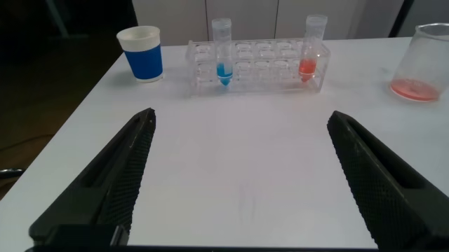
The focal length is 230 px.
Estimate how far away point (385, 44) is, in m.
0.558
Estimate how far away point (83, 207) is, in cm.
6.6
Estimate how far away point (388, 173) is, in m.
0.078
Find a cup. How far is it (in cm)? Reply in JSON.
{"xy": [141, 51], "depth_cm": 41.4}
